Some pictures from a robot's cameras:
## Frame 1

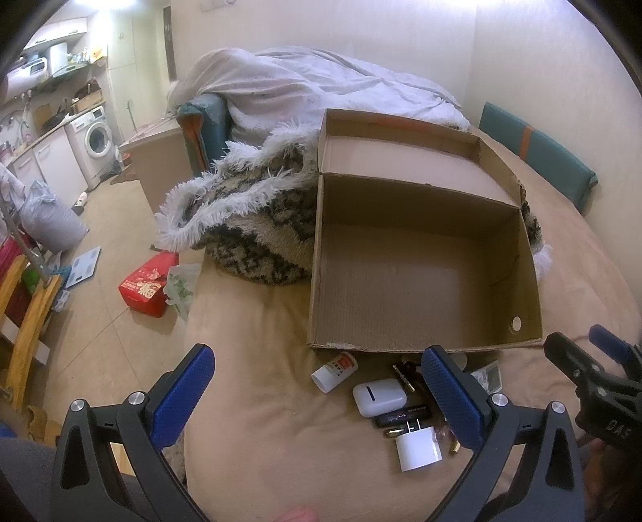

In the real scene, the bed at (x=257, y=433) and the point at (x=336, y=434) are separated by 0.082m, point to point.
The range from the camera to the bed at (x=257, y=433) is 0.211m.
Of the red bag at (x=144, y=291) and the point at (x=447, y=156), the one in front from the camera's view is the point at (x=447, y=156).
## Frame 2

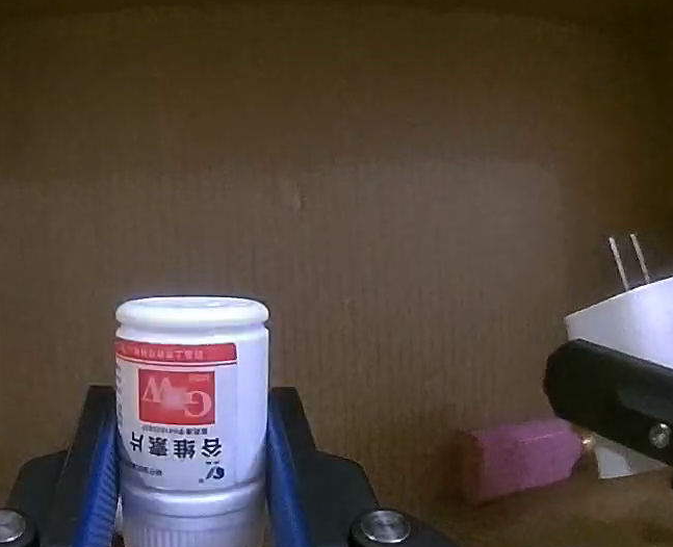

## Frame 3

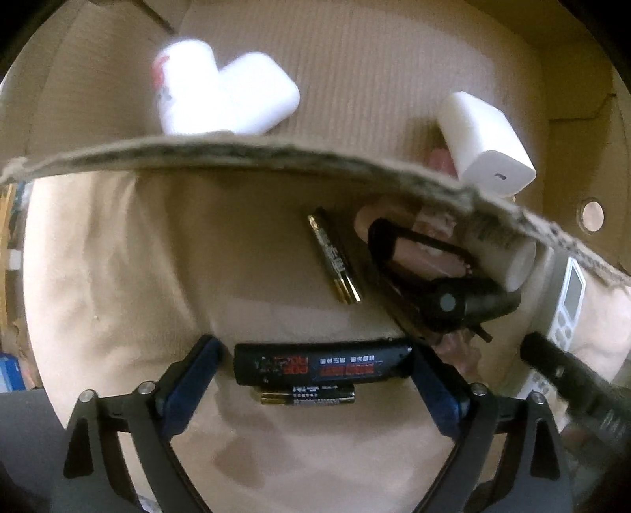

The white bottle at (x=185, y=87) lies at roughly 0.060m from the camera.
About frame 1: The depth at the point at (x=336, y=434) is 0.212m.
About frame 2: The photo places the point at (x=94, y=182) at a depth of 0.188m.
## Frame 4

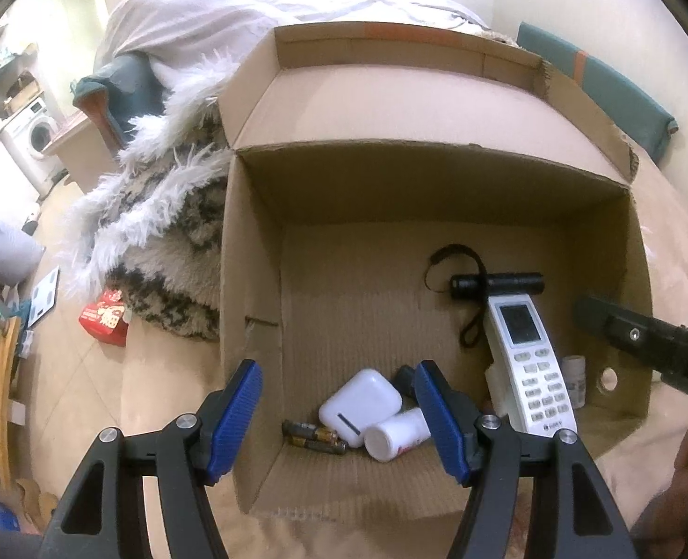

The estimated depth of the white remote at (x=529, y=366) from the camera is 0.161m.
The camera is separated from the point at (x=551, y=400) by 0.142m.
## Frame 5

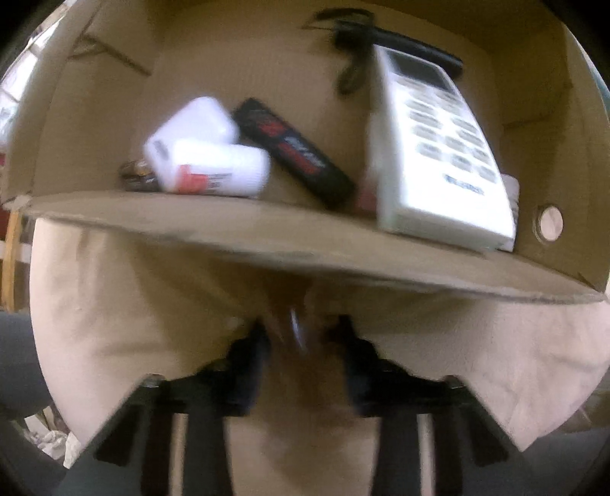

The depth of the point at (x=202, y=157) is 0.079m.
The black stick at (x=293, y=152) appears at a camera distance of 0.104m.
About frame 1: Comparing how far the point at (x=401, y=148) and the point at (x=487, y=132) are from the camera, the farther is the point at (x=487, y=132).
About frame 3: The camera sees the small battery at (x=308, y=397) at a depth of 0.095m.
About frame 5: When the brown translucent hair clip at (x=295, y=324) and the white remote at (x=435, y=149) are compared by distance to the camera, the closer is the white remote.
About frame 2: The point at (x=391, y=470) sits 0.211m from the camera.
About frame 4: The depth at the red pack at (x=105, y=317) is 0.649m.
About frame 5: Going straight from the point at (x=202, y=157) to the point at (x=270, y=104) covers 0.057m.
